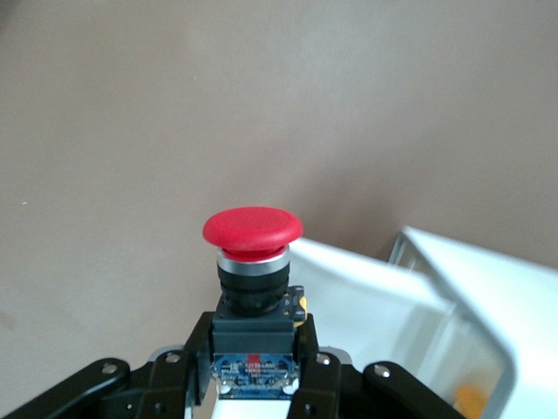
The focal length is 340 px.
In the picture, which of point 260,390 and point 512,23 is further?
point 512,23

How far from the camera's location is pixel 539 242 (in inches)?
17.21

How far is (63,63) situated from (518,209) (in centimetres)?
63.1

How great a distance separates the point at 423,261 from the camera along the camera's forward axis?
0.368m

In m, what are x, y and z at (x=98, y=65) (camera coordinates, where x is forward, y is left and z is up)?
(0.446, 0.243, 0.193)

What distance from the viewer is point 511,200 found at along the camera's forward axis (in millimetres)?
428

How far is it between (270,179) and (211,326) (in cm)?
32.7

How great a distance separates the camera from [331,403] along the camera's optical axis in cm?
8.9

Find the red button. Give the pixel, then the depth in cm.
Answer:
(253,229), 12.9 cm

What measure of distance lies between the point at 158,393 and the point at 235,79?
40.2cm

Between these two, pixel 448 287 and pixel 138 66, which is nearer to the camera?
pixel 448 287

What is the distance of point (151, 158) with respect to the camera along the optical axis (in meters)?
0.469

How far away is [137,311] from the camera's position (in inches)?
20.97

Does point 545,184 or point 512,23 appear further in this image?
point 545,184

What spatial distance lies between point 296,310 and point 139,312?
46.9 cm

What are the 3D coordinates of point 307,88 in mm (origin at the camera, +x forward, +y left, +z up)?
(424, -33, 154)

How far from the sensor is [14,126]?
1.576ft

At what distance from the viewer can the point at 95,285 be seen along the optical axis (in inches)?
20.85
